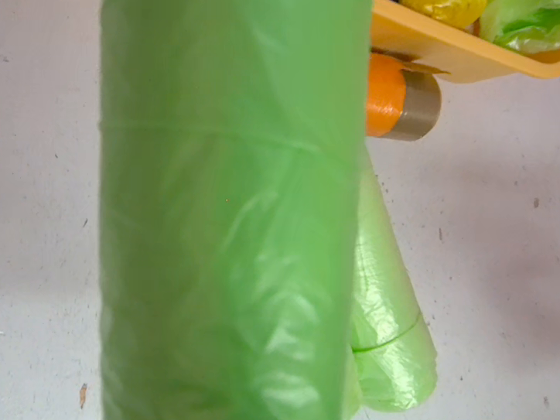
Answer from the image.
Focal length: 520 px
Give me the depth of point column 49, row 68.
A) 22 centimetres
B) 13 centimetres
A
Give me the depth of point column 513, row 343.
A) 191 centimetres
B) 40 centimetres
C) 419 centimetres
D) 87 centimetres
B
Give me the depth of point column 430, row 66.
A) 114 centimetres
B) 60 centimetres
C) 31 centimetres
C
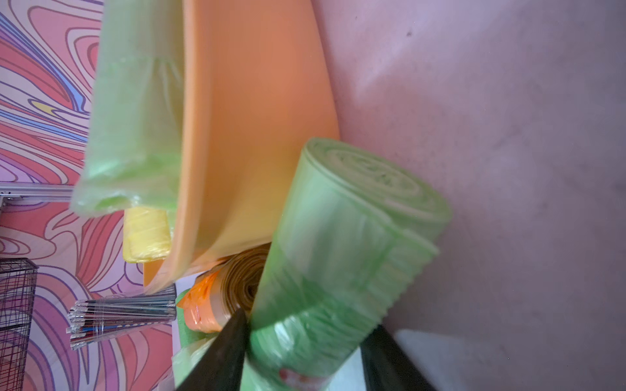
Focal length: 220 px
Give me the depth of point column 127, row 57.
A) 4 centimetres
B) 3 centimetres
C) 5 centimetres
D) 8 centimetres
D
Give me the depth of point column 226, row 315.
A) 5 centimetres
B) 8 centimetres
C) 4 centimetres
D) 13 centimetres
D
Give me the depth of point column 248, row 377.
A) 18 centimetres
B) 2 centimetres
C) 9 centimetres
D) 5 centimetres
C
